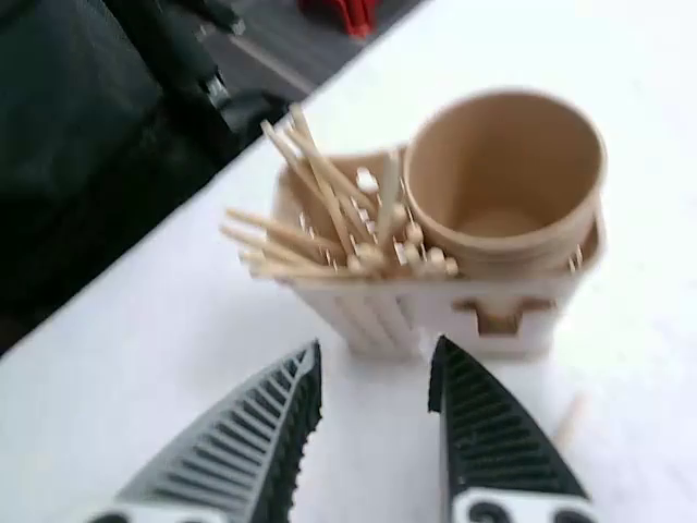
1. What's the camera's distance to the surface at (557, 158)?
19.8 cm
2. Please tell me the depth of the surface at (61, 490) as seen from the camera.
35.8 cm
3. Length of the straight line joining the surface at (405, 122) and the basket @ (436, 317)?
20.7 cm
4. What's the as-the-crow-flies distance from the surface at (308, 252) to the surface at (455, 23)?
30.1 cm
